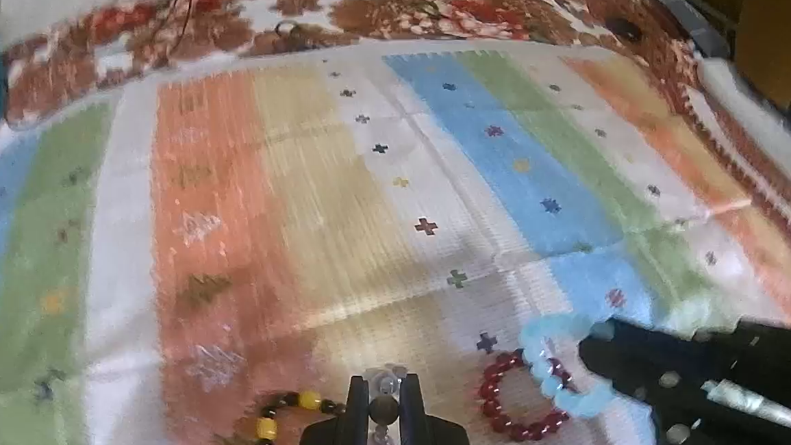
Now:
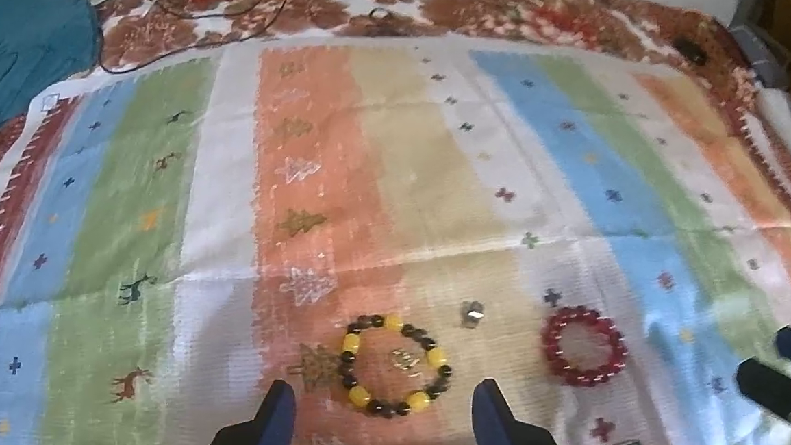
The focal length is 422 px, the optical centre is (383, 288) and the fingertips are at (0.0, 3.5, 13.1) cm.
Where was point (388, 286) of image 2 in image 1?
[301, 356]
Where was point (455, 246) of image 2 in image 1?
[372, 297]
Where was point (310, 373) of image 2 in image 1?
out of view
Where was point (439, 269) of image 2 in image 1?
[355, 328]
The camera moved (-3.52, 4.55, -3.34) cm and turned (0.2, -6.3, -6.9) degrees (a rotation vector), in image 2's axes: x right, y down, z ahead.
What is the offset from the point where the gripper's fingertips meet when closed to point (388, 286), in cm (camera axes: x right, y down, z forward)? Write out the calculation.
In image 1: (301, 356)
Lens distortion: small
With the camera's turn undone = (301, 356) rotated by (-0.2, 6.3, 6.9) degrees = (341, 349)
Shift in y = 349 - 286 = 63 px
Pixels from centre = 349 - 288 = 61 px
Depth = (focal length × move down - pixels from centre × move ahead) / shift = (422 × 4.55 - 61 × (-3.34)) / 63 = (1920.1 - (-203.74)) / 63 = 2123.84 / 63 = 33.7 cm
Right of the camera = (x - centre x) × depth / focal length = (388 - 383) × 33.7 / 422 = 0.4 cm
Down from the camera = (y - centre y) × depth / focal length = (286 - 288) × 33.7 / 422 = -0.2 cm
From the fingertips = (right, down, depth) - fingertips = (0.4, -0.2, 33.7) - (0.0, 3.5, 13.1) = (0.4, -3.7, 20.6) cm
Would the fingertips close on that exact spot? no
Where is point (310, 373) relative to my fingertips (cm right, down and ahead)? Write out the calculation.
In image 1: out of view, so can't triangulate
Depth ≈ 28.3 cm
Right of the camera ≈ -5.0 cm
Down from the camera ≈ 5.9 cm
From the fingertips = (right, down, depth) - fingertips = (-5.0, 5.9, 28.3) - (0.0, 3.5, 13.1) = (-5.0, 2.4, 15.2) cm
Would the fingertips close on that exact spot? no
